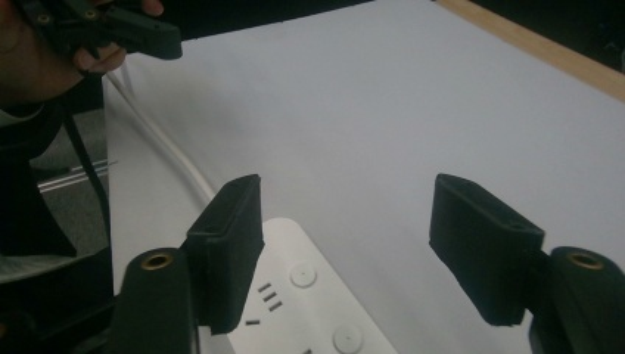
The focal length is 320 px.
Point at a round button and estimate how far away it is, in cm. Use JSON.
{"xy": [348, 335], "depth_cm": 16.3}
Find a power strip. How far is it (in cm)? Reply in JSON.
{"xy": [307, 317], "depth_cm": 16.9}
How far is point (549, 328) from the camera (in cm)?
6.1
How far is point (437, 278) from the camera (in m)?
0.215
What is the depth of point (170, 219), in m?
0.248
